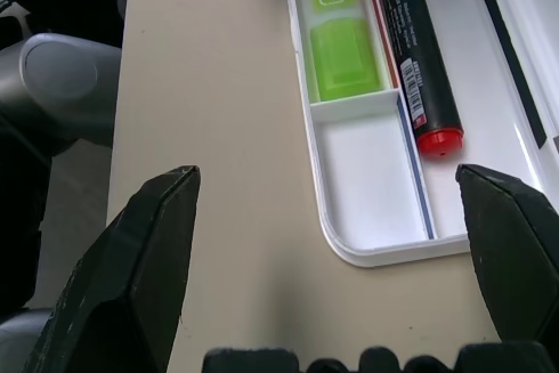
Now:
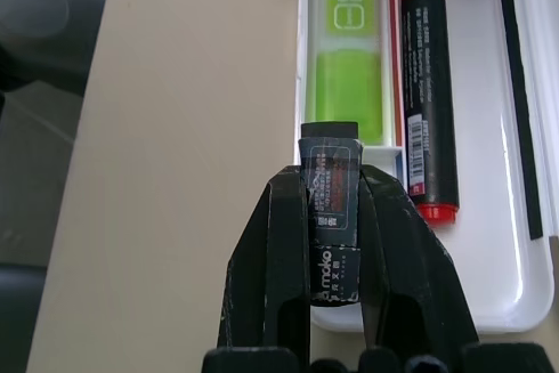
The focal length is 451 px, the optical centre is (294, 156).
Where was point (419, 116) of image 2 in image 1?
[409, 60]
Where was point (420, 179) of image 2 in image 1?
[420, 112]
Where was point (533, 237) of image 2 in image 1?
[539, 142]
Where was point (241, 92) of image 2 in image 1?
[250, 79]
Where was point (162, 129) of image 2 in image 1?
[187, 123]
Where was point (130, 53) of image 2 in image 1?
[150, 67]
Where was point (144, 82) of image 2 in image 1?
[165, 89]
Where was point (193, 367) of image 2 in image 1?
[245, 321]
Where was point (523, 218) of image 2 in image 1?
[527, 131]
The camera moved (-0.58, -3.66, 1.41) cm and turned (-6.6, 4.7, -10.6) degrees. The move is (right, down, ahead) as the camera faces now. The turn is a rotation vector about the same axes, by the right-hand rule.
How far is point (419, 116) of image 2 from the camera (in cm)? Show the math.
Same point in image 1: (409, 60)
Lens distortion: small
Corrected for the turn = (409, 60) rotated by (6.6, -4.7, 10.6) degrees = (394, 27)
Shift in y = 27 − 116 = -89 px
Pixels from centre = 27 − 156 = -129 px
Depth = (focal length × move down − pixels from centre × move ahead) / shift = (451 × (-3.66) − (-129) × 1.41) / (-89) = (-1650.66 − (-181.89)) / (-89) = -1468.77 / (-89) = 16.5 cm
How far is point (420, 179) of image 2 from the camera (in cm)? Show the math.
Same point in image 1: (420, 112)
Lens distortion: small
Corrected for the turn = (420, 112) rotated by (6.6, -4.7, 10.6) degrees = (393, 81)
Shift in y = 81 − 179 = -98 px
Pixels from centre = 81 − 156 = -75 px
Depth = (focal length × move down − pixels from centre × move ahead) / shift = (451 × (-3.66) − (-75) × 1.41) / (-98) = (-1650.66 − (-105.75)) / (-98) = -1544.91 / (-98) = 15.8 cm
